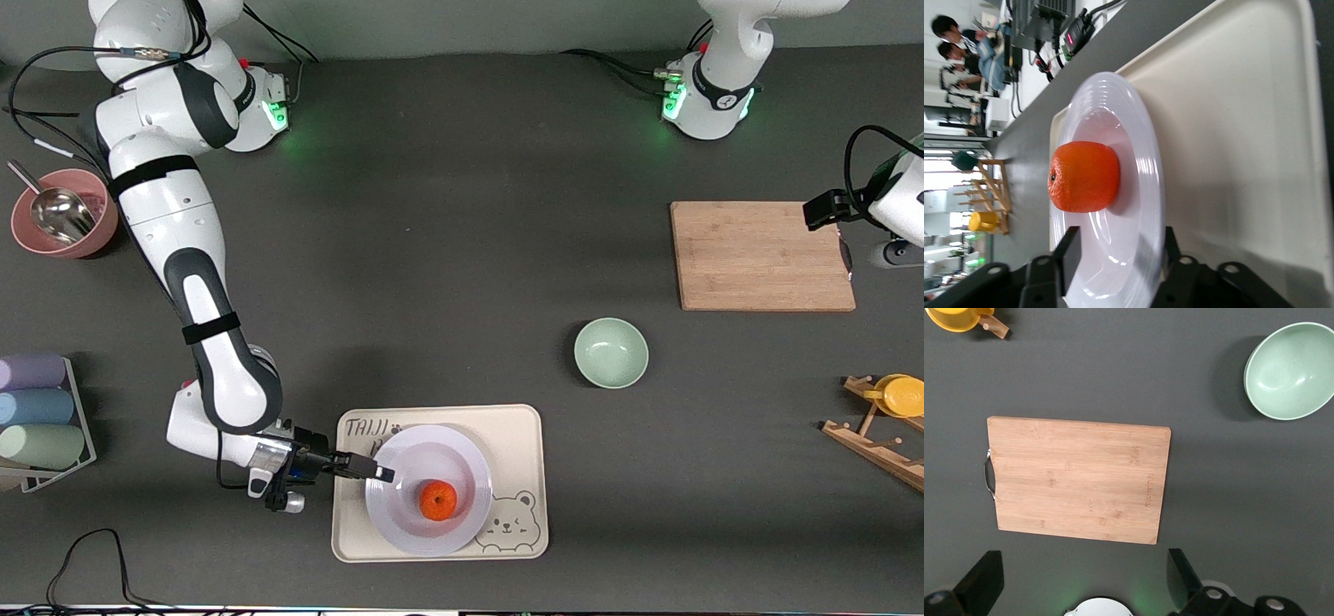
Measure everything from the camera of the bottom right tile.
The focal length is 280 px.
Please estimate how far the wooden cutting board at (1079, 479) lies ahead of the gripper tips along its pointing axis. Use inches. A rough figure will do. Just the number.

14

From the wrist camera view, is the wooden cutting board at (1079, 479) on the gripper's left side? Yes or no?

Yes

